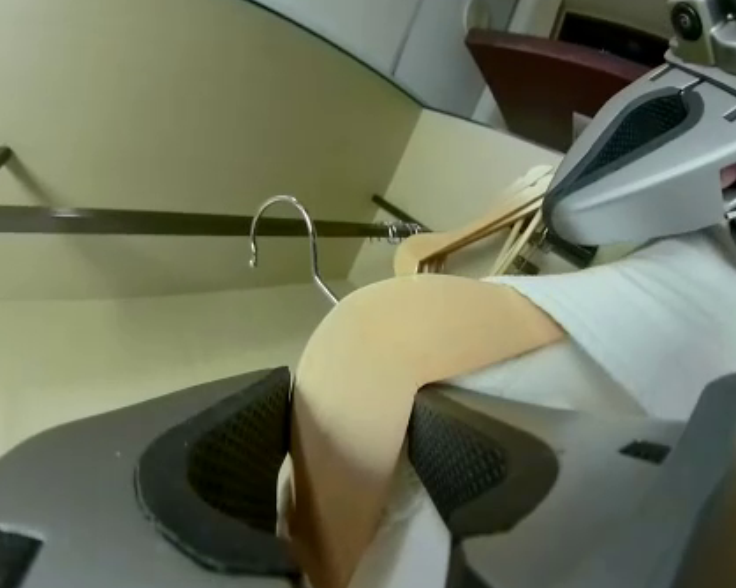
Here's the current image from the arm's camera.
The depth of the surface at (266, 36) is 0.28 m.
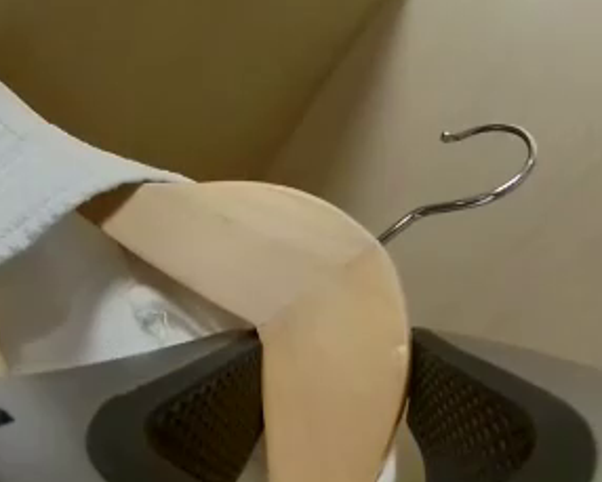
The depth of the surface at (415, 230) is 0.34 m.
